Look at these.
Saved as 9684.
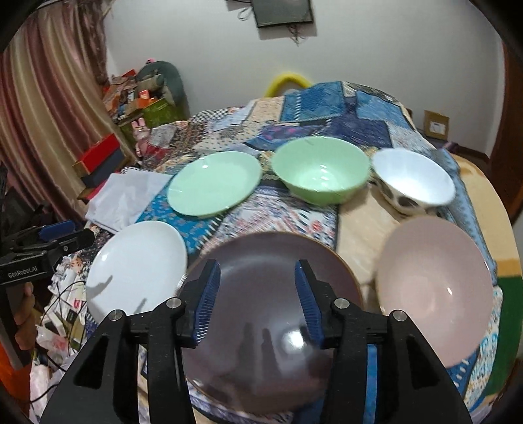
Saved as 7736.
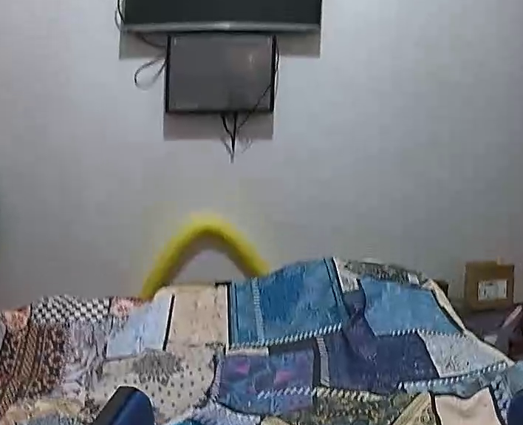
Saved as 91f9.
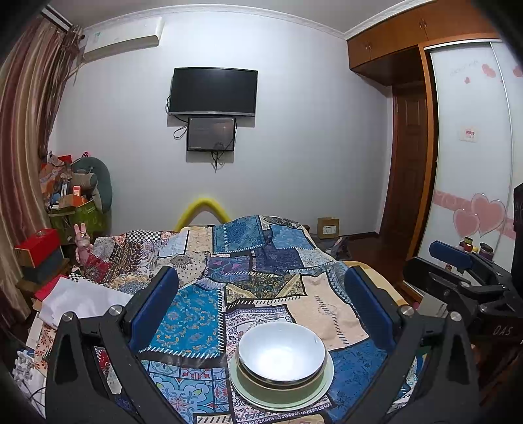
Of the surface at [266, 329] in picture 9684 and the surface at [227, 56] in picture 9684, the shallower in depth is the surface at [266, 329] in picture 9684.
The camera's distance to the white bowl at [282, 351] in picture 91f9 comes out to 12 inches.
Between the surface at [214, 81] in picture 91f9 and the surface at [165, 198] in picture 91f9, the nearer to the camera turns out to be the surface at [214, 81] in picture 91f9.
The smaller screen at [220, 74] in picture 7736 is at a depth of 63 inches.
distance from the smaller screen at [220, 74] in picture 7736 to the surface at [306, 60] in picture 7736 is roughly 13 inches
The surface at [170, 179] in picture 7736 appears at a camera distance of 68 inches.
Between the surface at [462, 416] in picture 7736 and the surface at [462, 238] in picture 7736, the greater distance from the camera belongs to the surface at [462, 238] in picture 7736.
